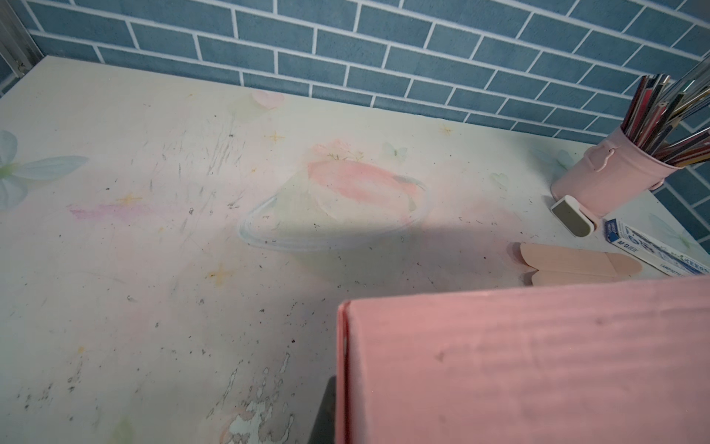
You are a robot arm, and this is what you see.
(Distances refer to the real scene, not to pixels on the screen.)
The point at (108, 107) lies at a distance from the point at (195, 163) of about 155 mm.
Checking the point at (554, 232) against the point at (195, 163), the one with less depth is the point at (195, 163).
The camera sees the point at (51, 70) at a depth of 361 mm.
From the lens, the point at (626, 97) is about 548 mm away.
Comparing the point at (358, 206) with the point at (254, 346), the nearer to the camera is the point at (254, 346).
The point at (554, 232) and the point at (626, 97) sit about 426 mm from each other.
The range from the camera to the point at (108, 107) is 346 mm.
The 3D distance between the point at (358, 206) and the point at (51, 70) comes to 480 mm.
